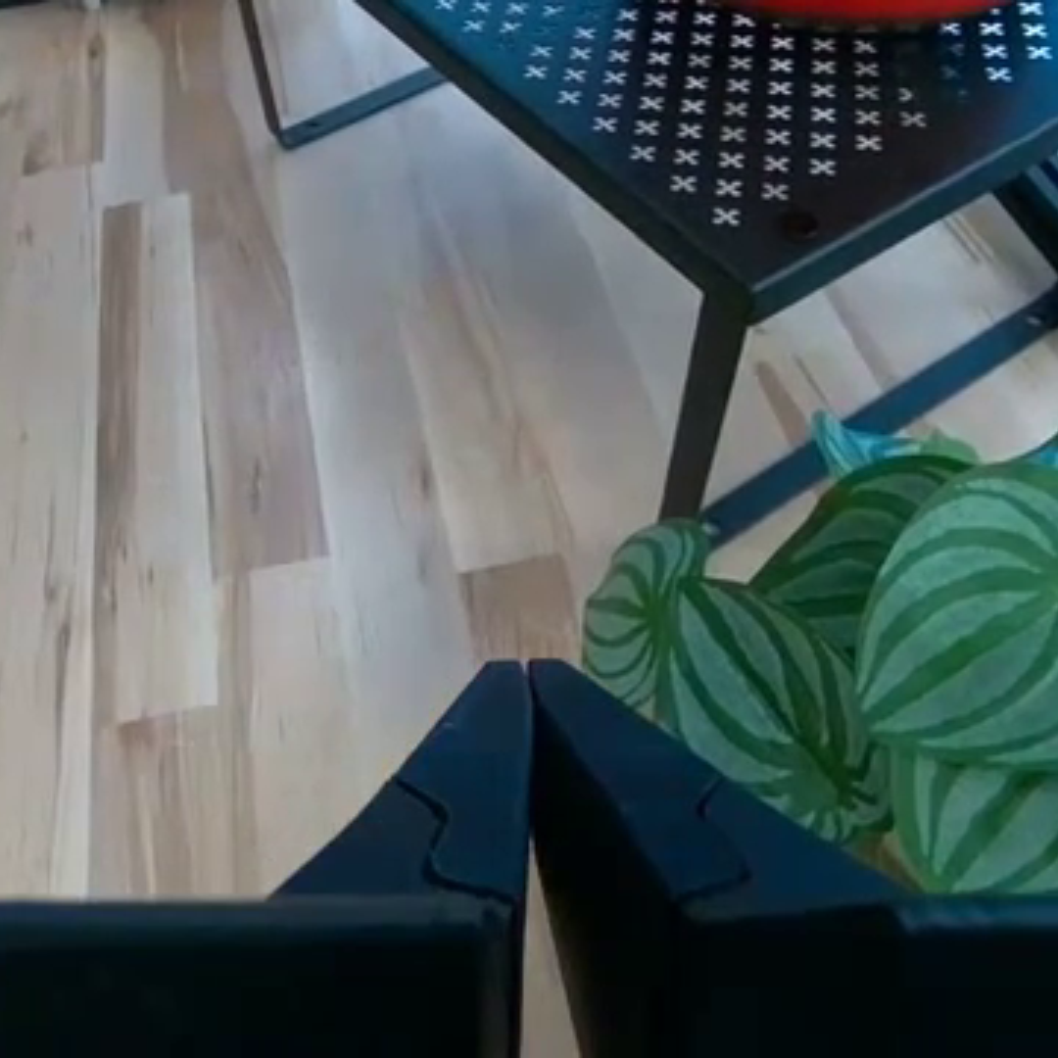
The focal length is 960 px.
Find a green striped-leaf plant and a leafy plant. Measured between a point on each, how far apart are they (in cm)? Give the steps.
Green striped-leaf plant: pixel (1033, 630), depth: about 17.6 cm
Leafy plant: pixel (936, 686), depth: about 18.4 cm
Offset across the image: about 1.8 cm
Depth offset = 18.4 - 17.6 = 0.8 cm
Straight-line distance = sqrt(offset across the image^2 + depth offset^2) = sqrt(1.8^2 + 0.8^2) = 2.0 cm
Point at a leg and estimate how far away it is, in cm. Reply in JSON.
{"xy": [295, 133], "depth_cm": 49.5}
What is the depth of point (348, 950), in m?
0.04
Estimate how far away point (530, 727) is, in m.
0.09
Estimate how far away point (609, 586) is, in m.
0.28
